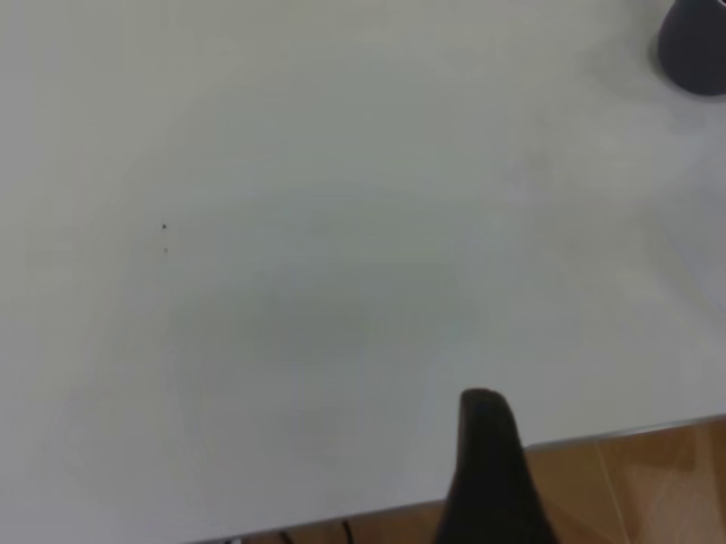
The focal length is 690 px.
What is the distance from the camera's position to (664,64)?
2.009 feet

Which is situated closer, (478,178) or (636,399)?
(636,399)

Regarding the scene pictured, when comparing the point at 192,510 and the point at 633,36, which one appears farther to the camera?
the point at 633,36

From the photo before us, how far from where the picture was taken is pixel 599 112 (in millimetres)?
592

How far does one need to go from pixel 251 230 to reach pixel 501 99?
9.57 inches

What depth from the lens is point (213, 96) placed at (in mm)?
597

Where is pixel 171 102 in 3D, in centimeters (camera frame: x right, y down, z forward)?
(-16.9, -15.1, 59.4)

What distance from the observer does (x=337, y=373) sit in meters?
0.492

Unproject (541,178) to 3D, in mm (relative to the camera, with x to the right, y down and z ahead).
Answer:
(138, -83, 563)

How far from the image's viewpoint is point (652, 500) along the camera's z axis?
1410 millimetres

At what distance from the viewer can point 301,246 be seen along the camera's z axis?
21.07 inches

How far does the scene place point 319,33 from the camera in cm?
62.9

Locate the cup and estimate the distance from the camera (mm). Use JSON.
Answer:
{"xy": [694, 44], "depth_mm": 574}

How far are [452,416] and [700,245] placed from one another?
489 millimetres

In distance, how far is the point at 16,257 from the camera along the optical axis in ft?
1.738

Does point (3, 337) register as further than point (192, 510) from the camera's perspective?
Yes

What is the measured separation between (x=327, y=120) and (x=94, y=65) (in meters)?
0.212

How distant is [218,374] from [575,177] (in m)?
0.320
